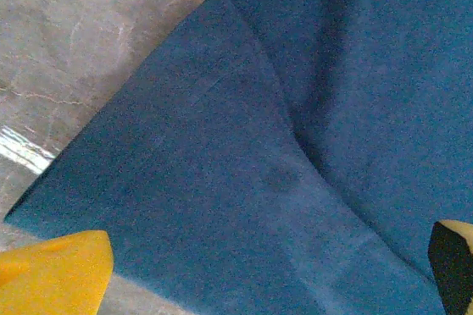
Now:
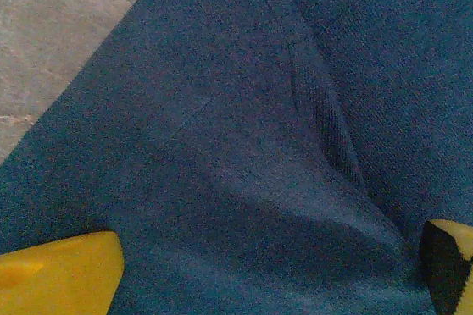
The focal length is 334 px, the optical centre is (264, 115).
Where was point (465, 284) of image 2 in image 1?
on the gripper
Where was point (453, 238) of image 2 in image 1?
on the gripper
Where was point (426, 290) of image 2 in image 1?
on the gripper
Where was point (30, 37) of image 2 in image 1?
out of view
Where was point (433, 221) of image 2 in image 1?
on the gripper
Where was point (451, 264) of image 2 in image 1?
on the gripper
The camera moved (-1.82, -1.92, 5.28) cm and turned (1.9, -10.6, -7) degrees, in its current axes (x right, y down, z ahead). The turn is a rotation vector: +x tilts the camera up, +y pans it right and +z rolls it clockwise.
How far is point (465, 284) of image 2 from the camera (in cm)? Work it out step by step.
Same point in image 1: it moves with the camera, so can't triangulate
Depth ≈ 7.3 cm
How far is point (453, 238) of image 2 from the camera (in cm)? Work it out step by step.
Same point in image 1: it moves with the camera, so can't triangulate
Depth ≈ 7.7 cm
